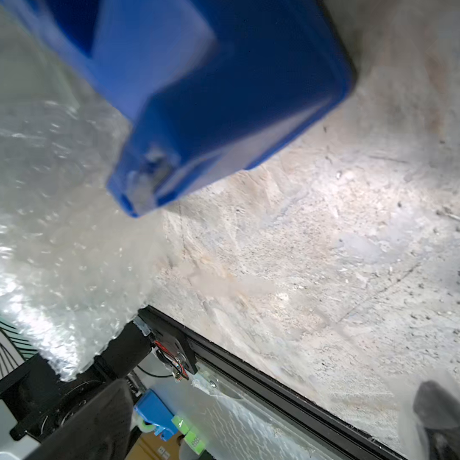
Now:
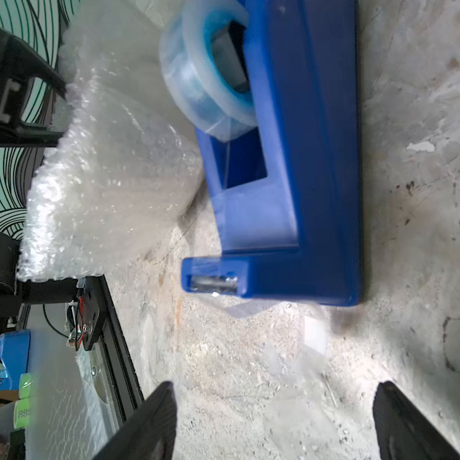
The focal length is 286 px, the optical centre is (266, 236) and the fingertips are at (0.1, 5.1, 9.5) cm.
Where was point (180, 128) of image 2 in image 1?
[57, 95]
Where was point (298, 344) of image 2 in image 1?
[383, 205]
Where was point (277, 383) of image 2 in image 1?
[386, 265]
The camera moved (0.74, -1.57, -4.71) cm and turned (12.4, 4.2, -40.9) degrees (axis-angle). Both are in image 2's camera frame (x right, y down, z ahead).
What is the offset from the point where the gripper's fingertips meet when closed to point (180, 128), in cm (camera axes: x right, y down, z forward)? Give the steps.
Same point in image 1: (57, 95)
Lens distortion: small
Corrected for the turn = (57, 95) rotated by (-12.4, -4.2, 40.9) degrees = (167, 60)
Disparity in y = 60 - 128 = -68 px
Pixels from centre = 60 - 236 = -176 px
Depth = (focal length * move down - pixels from centre * move ahead) / disparity = (286 * (-1.57) - (-176) * (-4.71)) / (-68) = (-449.02 - 828.96) / (-68) = -1277.98 / (-68) = 18.8 cm
Right of the camera ~ -5.7 cm
Down from the camera ~ -6.6 cm
Offset = (right, down, depth) - fingertips = (-5.7, -6.6, 18.8) - (0.1, 5.1, 9.5) = (-5.8, -11.7, 9.3) cm
Between the fingers? no
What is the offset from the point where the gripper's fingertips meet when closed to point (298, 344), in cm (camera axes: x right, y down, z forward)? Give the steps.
Same point in image 1: (383, 205)
Lens distortion: small
Corrected for the turn = (383, 205) rotated by (-12.4, -4.2, 40.9) degrees = (334, 340)
Disparity in x = 334 - 298 = 36 px
Pixels from centre = 334 - 266 = 68 px
Depth = (focal length * move right - pixels from centre * move ahead) / disparity = (286 * 0.74 - 68 * (-4.71)) / 36 = (211.64 - (-320.28)) / 36 = 531.92 / 36 = 14.8 cm
Right of the camera ~ 1.6 cm
Down from the camera ~ 5.2 cm
Offset = (right, down, depth) - fingertips = (1.6, 5.2, 14.8) - (0.1, 5.1, 9.5) = (1.5, 0.1, 5.3) cm
Between the fingers? no
